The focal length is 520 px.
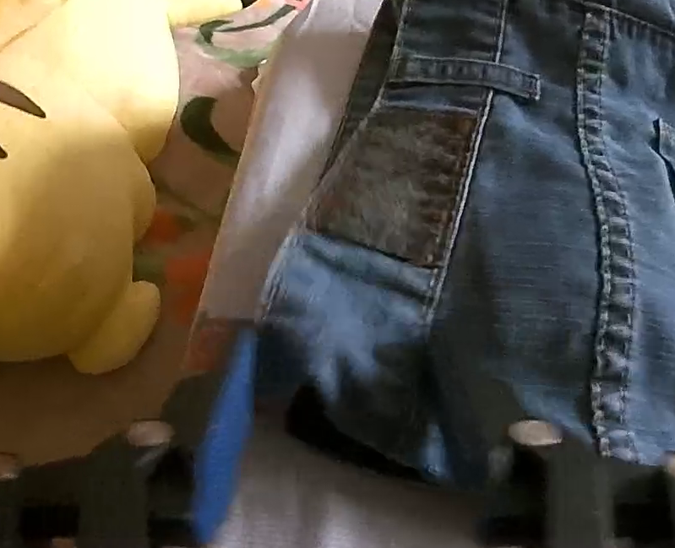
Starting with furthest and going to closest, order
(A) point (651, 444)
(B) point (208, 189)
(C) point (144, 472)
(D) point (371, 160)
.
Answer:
(B) point (208, 189) > (D) point (371, 160) > (A) point (651, 444) > (C) point (144, 472)

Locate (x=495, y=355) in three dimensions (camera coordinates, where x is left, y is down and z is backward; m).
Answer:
(-0.038, 0.020, -0.120)

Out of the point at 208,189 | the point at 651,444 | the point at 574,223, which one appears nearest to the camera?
the point at 651,444

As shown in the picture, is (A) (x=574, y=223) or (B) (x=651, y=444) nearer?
(B) (x=651, y=444)

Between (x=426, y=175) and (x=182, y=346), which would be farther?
(x=182, y=346)

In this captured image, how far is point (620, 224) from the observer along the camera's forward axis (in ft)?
0.456

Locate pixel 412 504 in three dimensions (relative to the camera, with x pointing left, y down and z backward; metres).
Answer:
(-0.017, 0.055, -0.114)

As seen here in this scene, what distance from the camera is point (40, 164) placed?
28.4cm

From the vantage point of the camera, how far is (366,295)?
5.08 inches

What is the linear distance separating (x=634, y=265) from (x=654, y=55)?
0.387 feet

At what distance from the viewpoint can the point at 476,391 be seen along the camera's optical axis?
3.80 inches

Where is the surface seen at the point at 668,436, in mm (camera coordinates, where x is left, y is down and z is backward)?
(-84, 45, -109)

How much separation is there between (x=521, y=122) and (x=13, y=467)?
0.584 ft

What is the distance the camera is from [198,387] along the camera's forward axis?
3.71 inches

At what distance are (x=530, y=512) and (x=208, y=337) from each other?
96 millimetres

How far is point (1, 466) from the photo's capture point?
7.0cm

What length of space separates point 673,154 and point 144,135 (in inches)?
14.88

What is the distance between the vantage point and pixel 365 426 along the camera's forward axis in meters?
0.113

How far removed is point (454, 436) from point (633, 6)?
19.6 centimetres

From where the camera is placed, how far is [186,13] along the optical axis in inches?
18.15

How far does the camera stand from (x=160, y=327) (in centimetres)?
37.1

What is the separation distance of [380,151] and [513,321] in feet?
0.237
